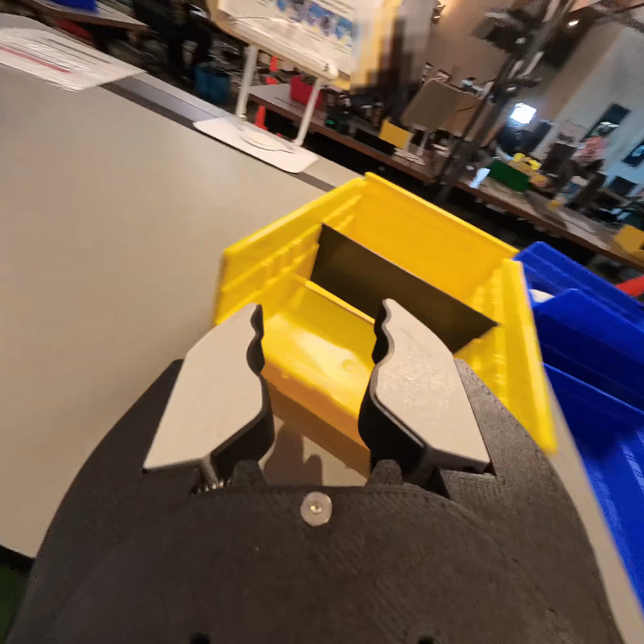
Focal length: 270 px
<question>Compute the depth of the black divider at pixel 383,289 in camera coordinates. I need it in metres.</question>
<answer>About 0.294 metres from the camera.</answer>
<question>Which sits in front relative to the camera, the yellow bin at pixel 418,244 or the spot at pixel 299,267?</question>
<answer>The spot at pixel 299,267 is closer to the camera.</answer>
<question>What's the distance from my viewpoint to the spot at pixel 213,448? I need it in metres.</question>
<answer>The depth is 0.064 metres.</answer>
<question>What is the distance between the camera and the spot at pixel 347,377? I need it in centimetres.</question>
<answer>It's 25.6 centimetres away.</answer>
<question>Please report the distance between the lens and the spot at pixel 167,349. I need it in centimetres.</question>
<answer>The depth is 22.2 centimetres.</answer>
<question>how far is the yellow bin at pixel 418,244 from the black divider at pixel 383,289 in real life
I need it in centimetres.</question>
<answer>I'd say 12.2 centimetres.</answer>
